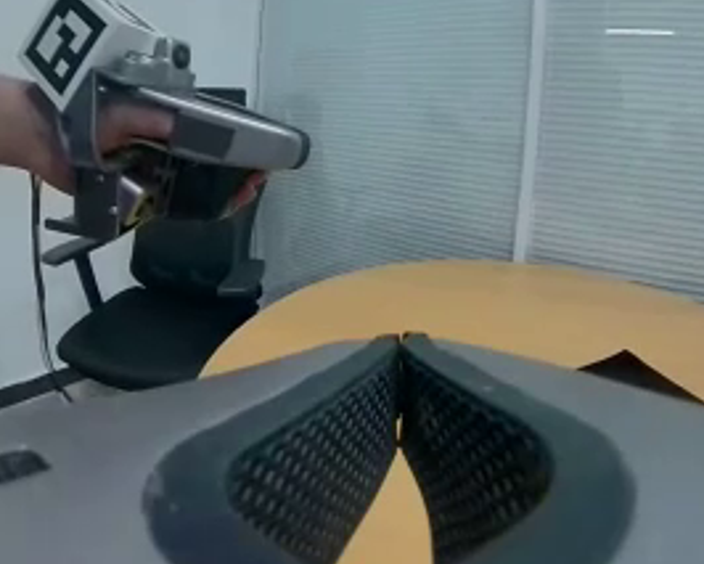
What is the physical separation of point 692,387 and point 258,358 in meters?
0.640

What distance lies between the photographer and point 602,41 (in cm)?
70.8

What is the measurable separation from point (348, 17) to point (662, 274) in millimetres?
1202

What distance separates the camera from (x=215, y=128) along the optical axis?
0.684 feet

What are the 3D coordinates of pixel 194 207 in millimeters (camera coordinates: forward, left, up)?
(279, 113, 48)

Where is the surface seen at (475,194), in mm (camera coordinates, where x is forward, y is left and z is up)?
(1059, -340, 231)

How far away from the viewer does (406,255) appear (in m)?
1.269

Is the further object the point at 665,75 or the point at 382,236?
the point at 382,236

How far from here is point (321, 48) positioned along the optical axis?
3.944 feet

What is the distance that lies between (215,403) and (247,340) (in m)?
0.603

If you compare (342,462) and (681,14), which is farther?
(681,14)

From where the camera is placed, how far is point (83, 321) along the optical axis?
113.3 centimetres

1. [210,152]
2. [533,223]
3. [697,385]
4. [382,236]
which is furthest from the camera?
[382,236]

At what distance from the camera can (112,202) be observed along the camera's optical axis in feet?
0.779

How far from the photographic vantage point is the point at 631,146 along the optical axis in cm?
76.9

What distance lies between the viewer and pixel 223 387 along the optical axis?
85 millimetres

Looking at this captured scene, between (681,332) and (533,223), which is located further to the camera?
(533,223)

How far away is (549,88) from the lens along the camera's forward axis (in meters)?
0.830

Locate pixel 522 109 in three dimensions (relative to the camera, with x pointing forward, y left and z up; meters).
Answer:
(0.892, -0.438, 0.421)

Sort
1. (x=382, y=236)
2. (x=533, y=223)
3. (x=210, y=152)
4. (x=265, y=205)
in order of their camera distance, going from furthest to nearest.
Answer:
(x=265, y=205), (x=382, y=236), (x=533, y=223), (x=210, y=152)

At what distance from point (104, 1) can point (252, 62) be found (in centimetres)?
142.6

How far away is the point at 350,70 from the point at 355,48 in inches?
2.85

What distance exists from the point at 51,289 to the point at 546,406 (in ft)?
5.332
